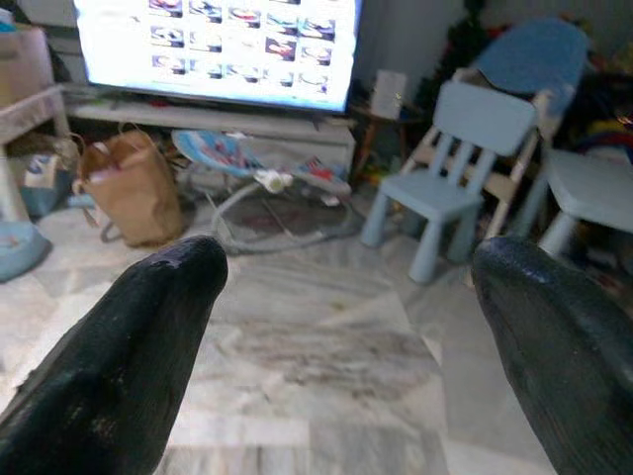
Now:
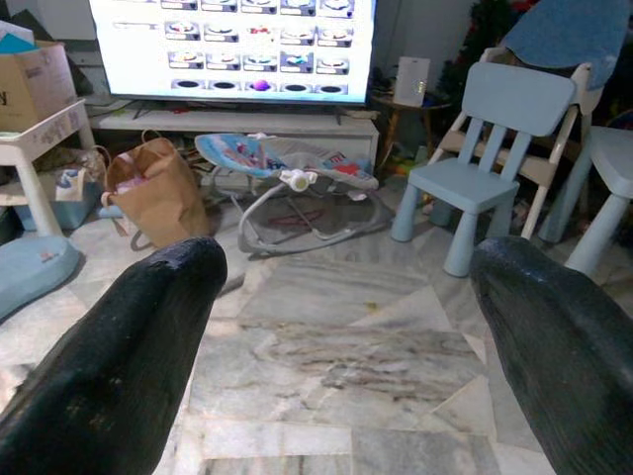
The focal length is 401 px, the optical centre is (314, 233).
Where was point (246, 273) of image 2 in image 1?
hidden
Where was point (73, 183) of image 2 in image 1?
[44, 170]
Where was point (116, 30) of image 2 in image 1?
[98, 19]
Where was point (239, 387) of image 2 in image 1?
[203, 379]
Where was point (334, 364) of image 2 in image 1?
[298, 361]
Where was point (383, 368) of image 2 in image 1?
[344, 366]
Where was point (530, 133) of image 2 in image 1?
[495, 151]
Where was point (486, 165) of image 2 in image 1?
[453, 179]
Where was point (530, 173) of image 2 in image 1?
[493, 189]
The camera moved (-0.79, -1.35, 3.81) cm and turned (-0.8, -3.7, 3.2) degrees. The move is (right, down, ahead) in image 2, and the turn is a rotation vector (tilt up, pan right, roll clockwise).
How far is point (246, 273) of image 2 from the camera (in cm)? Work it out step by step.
Same point in image 1: hidden, so can't triangulate
Depth by eye ≈ 134.7 cm
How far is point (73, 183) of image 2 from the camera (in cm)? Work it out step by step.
Same point in image 1: (44, 170)
Lens distortion: small
Without the rotation = (44, 170) rotated by (0.8, 3.7, -3.2) degrees = (77, 181)
Disparity in x = 77 - 73 = 4 px, too small to triangulate
Depth by eye ≈ 143.5 cm
